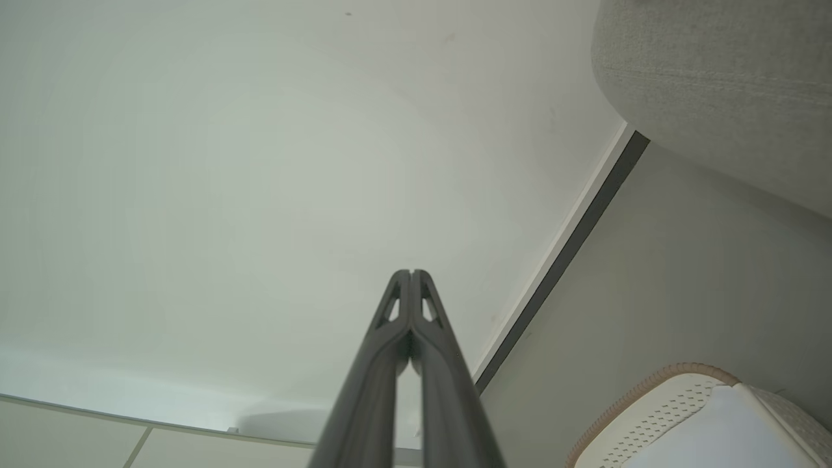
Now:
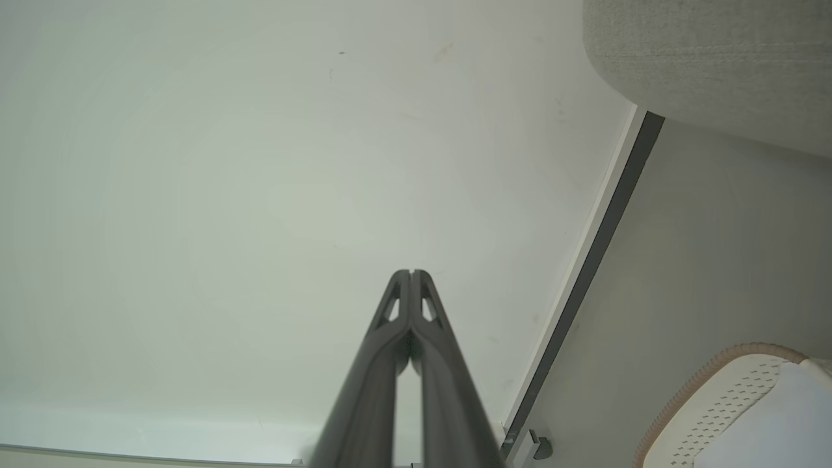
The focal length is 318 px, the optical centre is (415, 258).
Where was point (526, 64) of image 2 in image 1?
[529, 65]
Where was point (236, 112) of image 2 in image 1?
[222, 53]
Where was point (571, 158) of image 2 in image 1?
[555, 167]
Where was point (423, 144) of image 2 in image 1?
[415, 125]
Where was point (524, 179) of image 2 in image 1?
[508, 179]
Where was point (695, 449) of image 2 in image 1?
[624, 456]
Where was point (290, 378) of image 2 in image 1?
[239, 345]
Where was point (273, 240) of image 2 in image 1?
[242, 197]
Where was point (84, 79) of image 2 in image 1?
out of view
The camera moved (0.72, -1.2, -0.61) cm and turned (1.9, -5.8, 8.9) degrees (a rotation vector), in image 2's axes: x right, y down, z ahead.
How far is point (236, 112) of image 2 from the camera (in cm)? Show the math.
Same point in image 1: (222, 53)
Lens distortion: small
Without the rotation = (222, 53) rotated by (-1.9, 5.8, -8.9) degrees = (241, 106)
Disparity in y = 106 - 112 = -6 px, too small to triangulate
Depth by eye ≈ 53.6 cm
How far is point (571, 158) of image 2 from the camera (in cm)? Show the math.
Same point in image 1: (555, 167)
Lens distortion: small
Without the rotation = (555, 167) rotated by (-1.9, 5.8, -8.9) degrees = (578, 150)
Disparity in y = 150 - 158 = -8 px, too small to triangulate
Depth by eye ≈ 61.2 cm
